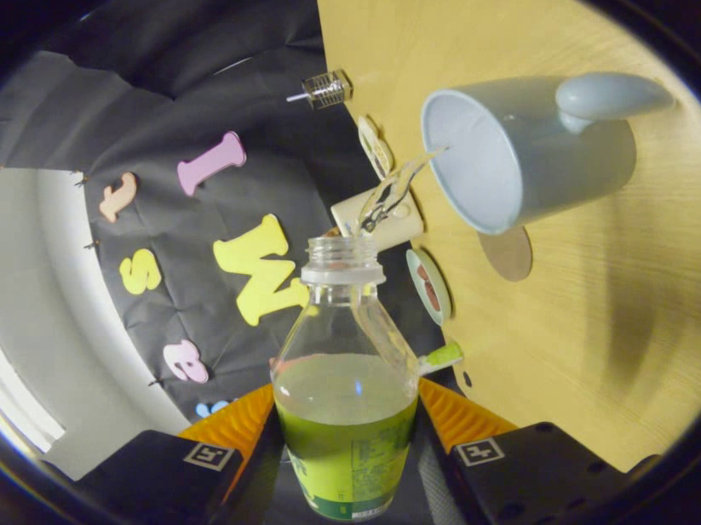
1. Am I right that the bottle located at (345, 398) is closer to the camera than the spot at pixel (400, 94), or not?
yes
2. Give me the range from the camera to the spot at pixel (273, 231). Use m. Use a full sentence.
Seen from the camera, the spot at pixel (273, 231) lies at a depth of 0.854 m.
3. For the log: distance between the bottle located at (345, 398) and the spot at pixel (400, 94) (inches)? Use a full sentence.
As the crow flies, the bottle located at (345, 398) to the spot at pixel (400, 94) is 17.4 in.
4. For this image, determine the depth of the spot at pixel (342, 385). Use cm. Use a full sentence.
Relative to the camera, the spot at pixel (342, 385) sits at a depth of 8.6 cm.
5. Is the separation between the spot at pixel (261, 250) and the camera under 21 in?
no
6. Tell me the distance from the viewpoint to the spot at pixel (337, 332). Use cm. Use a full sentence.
The spot at pixel (337, 332) has a depth from the camera of 9.5 cm.
